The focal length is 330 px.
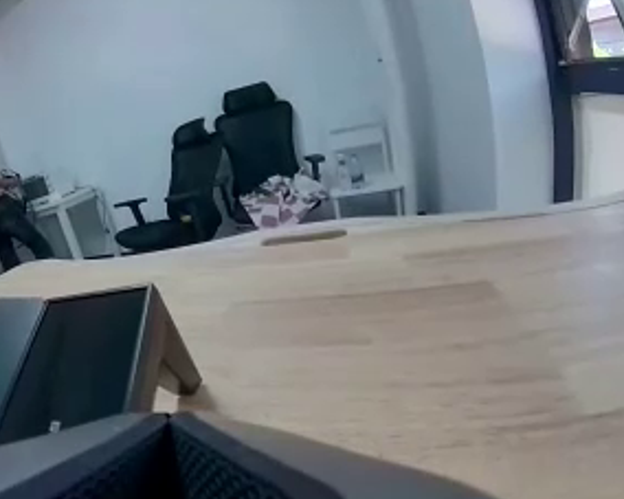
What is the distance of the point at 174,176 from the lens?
2117mm

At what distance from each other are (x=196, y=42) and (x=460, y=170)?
1789mm

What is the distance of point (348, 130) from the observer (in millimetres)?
2175

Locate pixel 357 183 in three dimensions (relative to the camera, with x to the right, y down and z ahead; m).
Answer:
(0.260, -0.367, 1.968)

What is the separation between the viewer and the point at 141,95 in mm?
2078

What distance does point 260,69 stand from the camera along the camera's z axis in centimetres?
207.7

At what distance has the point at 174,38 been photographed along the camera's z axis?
196.0cm

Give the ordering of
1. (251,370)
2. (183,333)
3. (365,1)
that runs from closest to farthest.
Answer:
(251,370)
(183,333)
(365,1)

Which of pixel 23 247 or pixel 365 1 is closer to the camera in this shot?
pixel 365 1

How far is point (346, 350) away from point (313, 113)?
7.102 feet

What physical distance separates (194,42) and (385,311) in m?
2.375

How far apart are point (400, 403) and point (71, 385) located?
0.182m

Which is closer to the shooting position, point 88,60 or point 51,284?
point 51,284

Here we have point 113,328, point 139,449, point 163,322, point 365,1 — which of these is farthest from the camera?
point 365,1

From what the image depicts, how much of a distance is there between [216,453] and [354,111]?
233.9 centimetres

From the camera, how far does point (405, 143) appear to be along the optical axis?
185.0 centimetres

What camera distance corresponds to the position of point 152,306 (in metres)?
0.143

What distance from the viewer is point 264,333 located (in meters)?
0.280

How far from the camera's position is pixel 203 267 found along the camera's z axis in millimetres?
419

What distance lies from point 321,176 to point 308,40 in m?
0.895

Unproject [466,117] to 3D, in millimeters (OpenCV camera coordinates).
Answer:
(678, -535, 1434)

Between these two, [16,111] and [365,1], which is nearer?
[365,1]

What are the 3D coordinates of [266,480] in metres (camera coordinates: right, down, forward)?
(-0.007, 0.054, 0.070)
